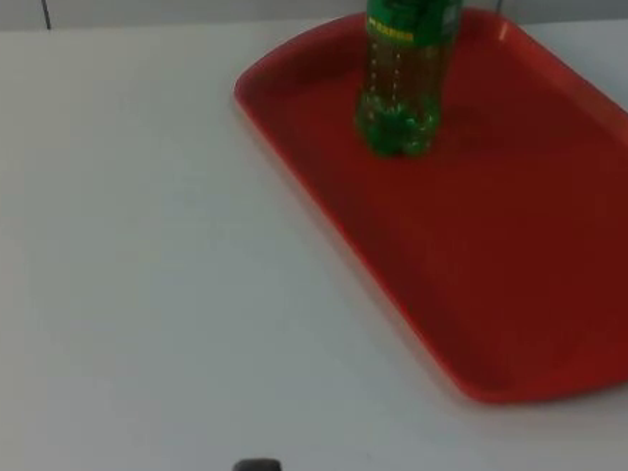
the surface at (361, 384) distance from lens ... 494mm.
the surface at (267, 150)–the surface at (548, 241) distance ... 208mm.
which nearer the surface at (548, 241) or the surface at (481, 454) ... The surface at (481, 454).
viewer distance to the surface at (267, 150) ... 644mm.
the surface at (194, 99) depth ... 685mm.
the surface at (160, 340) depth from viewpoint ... 510mm.
